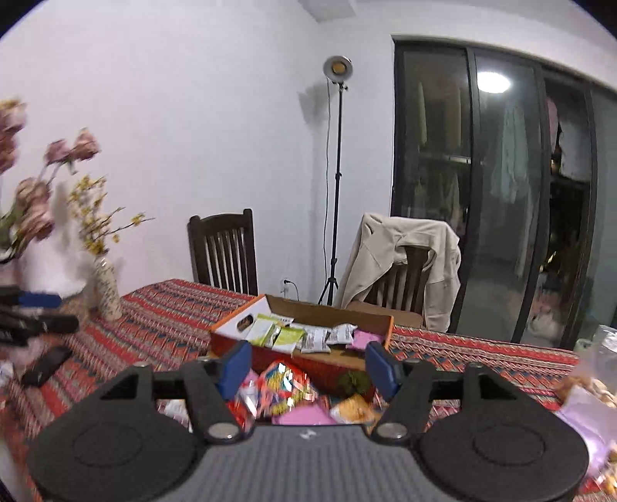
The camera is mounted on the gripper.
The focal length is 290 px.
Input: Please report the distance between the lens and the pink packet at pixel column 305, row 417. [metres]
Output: 0.38m
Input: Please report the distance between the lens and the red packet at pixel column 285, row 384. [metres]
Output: 0.43m
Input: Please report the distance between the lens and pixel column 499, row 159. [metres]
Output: 1.62m
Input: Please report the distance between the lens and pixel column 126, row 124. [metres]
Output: 0.68m
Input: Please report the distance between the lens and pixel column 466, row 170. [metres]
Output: 1.72m
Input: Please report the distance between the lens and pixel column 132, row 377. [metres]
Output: 0.08m
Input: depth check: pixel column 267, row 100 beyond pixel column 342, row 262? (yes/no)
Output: No
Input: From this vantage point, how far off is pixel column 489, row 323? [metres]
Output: 1.94m
